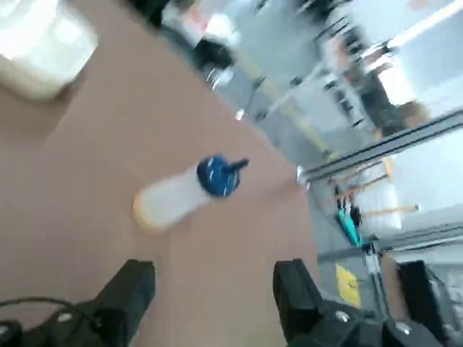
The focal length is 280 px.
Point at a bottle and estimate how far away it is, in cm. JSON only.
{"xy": [168, 200], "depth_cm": 38.5}
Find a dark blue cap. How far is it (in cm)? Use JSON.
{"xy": [218, 175], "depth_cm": 33.7}
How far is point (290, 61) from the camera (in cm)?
386.5
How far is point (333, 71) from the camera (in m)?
2.23
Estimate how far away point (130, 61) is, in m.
0.52
